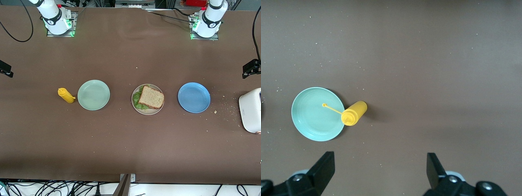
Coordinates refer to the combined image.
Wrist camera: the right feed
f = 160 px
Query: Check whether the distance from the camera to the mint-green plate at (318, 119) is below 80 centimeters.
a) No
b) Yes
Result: b) Yes
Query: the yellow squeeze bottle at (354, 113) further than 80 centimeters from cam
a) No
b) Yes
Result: a) No
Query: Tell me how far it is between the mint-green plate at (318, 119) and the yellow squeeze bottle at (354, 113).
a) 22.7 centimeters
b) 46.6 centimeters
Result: a) 22.7 centimeters
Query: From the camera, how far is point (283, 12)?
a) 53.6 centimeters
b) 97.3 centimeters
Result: a) 53.6 centimeters
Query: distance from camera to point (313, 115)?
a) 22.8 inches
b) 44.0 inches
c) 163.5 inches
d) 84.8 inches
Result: a) 22.8 inches
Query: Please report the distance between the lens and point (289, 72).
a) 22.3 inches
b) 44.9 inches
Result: a) 22.3 inches
